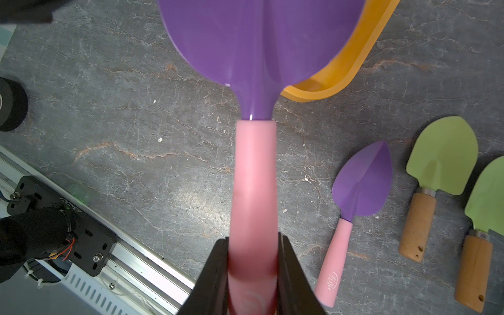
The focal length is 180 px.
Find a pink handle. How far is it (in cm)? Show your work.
Location: (254, 177)
Edge pixels: (230, 217), (277, 217)
Apparent span = 277 - 230 = 47 px
Physical span ≈ 2.1 cm
Distance = focal length · physical span / apparent span = 180 · 2.1 / 47 = 8.0 cm
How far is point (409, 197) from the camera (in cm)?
25.2
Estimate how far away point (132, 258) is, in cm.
29.2
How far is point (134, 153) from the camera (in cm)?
29.3
